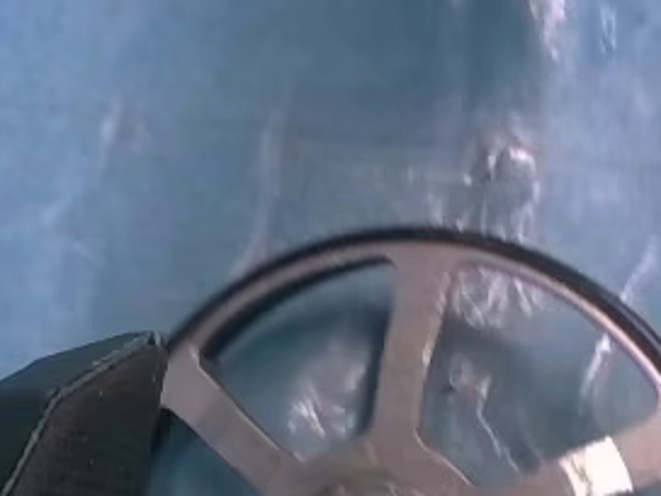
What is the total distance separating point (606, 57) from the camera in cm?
16.0

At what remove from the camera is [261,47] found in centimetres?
16.4

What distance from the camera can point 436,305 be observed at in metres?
0.133

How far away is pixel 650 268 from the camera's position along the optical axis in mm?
149

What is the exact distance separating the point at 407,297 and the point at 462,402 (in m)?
0.021

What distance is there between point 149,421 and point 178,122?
0.072 meters

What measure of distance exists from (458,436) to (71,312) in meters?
0.063

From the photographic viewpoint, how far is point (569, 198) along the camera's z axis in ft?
0.503

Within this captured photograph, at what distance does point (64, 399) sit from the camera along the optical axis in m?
0.080

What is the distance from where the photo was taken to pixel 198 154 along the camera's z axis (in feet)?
0.520

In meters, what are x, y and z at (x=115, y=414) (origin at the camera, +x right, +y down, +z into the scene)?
(-0.020, 0.016, 0.090)

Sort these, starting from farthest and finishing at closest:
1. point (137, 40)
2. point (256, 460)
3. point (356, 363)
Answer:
point (137, 40), point (356, 363), point (256, 460)

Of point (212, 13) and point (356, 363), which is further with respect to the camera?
point (212, 13)

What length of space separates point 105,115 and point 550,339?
0.266 feet

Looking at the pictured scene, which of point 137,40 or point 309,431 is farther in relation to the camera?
point 137,40

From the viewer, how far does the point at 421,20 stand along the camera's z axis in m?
0.164

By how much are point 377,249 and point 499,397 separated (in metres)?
0.030

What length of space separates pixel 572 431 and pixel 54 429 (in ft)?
0.294

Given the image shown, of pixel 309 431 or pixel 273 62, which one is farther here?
pixel 273 62

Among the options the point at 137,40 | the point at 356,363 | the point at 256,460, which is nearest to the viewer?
the point at 256,460

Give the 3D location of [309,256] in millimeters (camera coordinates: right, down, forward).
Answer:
(-3, 1, 139)

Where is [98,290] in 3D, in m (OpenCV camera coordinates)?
(-0.036, 0.007, 0.152)

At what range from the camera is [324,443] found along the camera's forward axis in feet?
0.459
